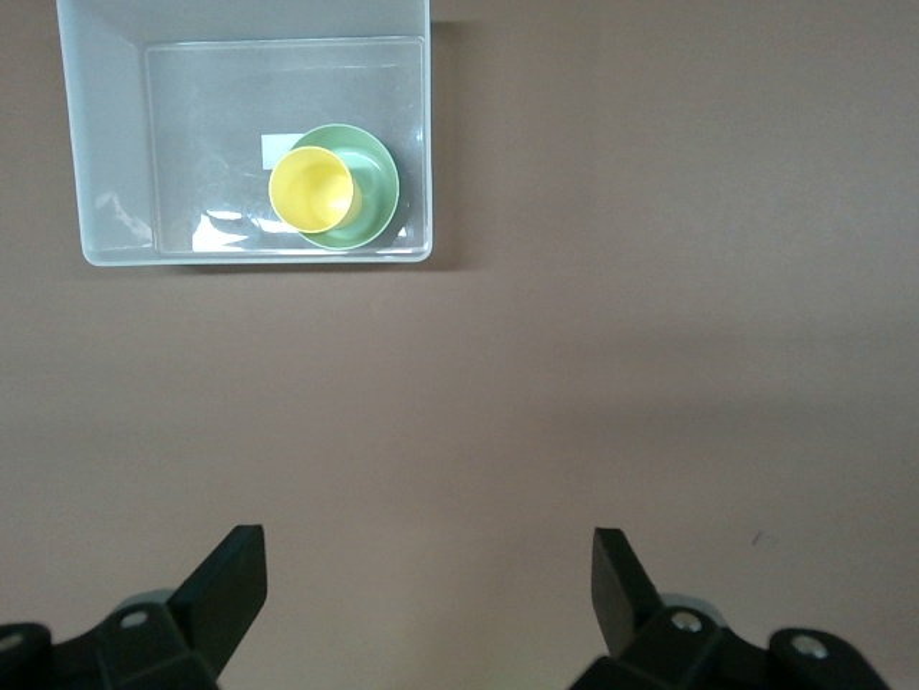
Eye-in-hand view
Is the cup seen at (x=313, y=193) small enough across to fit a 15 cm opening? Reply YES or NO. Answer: YES
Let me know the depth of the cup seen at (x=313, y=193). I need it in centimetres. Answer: 52.2 cm
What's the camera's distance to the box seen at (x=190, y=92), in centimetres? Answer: 57.2 cm
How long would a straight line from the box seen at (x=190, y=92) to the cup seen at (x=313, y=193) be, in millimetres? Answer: 193 mm
